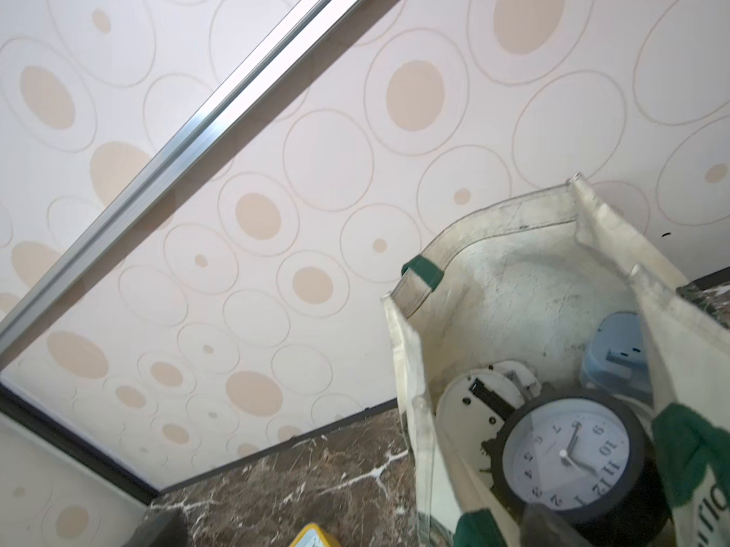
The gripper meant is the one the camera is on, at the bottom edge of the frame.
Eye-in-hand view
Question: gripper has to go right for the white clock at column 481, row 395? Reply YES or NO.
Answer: YES

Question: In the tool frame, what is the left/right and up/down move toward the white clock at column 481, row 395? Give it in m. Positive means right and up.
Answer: [+0.123, -0.132]

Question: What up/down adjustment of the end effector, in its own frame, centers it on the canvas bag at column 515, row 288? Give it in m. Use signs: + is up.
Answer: -0.072

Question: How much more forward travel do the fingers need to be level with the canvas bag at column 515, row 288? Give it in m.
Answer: 0.332

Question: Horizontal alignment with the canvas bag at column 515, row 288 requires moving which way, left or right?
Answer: right

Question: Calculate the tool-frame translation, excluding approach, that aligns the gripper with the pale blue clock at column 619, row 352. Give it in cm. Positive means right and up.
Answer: [+23.7, -8.3]

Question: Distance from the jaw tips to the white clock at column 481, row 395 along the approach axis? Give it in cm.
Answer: 22.4

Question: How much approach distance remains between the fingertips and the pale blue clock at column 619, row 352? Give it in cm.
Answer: 21.9

